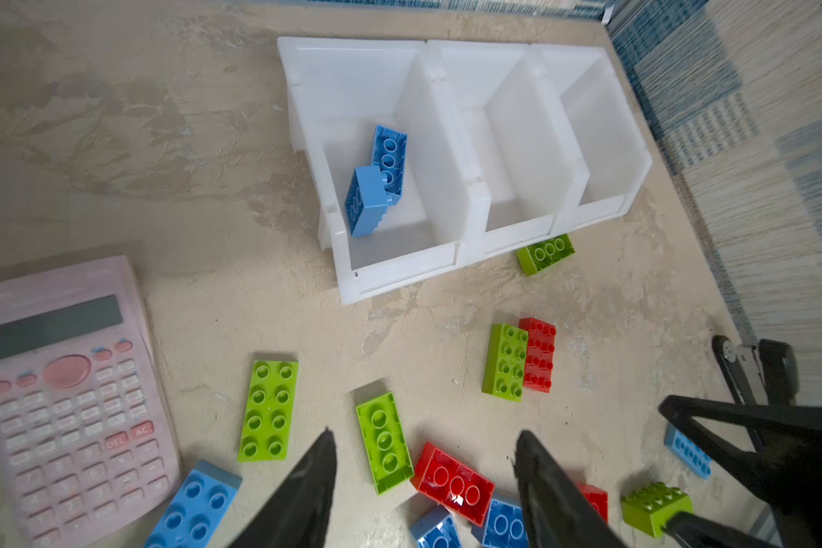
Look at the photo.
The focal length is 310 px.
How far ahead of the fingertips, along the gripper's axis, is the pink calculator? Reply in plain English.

It's 2.6in.

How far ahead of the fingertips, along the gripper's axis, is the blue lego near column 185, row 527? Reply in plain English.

It's 1.7in.

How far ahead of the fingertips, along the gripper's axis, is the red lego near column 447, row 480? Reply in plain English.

It's 3.5in.

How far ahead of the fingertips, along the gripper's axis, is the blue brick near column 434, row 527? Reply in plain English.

It's 2.6in.

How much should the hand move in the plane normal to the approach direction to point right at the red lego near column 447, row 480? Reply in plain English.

To center the red lego near column 447, row 480 on the tool axis, the gripper moves 0.8in right and 6.7in down.

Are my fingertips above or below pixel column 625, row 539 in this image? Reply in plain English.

The fingertips appear above pixel column 625, row 539 in the image.

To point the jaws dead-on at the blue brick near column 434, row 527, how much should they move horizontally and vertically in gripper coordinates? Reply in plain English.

Aligning the claw with the blue brick near column 434, row 527 in the tool frame takes 0.4in right and 7.3in down.

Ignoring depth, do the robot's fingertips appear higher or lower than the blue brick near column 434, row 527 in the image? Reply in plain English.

In the image, the robot's fingertips appear higher than the blue brick near column 434, row 527.

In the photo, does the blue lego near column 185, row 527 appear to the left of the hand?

yes

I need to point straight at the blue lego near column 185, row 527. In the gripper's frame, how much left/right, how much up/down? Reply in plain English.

To line the gripper up with the blue lego near column 185, row 527 in its own frame, it should move 5.7in left and 5.2in down.

